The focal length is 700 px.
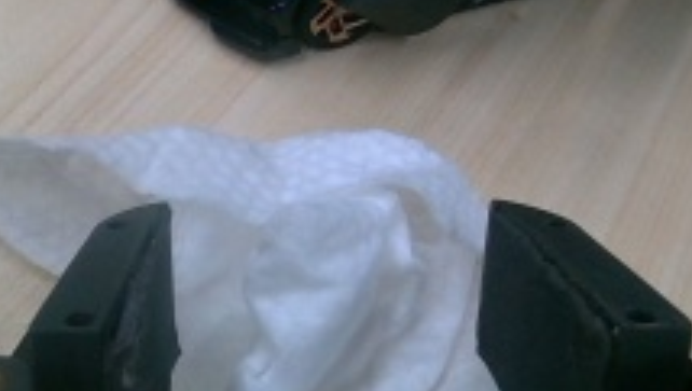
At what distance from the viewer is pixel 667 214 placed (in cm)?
15.9

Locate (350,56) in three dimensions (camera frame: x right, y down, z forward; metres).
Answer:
(0.000, -0.033, 0.170)

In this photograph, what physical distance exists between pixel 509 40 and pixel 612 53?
2.6 centimetres

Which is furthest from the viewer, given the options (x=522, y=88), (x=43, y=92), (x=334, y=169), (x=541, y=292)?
(x=522, y=88)

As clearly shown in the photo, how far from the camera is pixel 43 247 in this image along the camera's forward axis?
0.393ft

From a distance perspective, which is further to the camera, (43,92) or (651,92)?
(651,92)

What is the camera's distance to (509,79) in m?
0.174

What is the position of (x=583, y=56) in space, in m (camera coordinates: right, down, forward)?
(0.057, -0.034, 0.181)

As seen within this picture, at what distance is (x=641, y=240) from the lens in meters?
0.154

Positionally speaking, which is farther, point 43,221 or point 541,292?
point 43,221

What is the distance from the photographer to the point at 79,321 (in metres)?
0.066

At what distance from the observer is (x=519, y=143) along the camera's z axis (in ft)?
0.535

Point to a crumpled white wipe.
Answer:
[305, 295]

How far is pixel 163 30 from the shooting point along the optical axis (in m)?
0.166

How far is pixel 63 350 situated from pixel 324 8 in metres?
0.115

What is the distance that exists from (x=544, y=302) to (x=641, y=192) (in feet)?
0.295

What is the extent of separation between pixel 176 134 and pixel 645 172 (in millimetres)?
110

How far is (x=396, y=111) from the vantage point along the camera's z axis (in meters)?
0.163
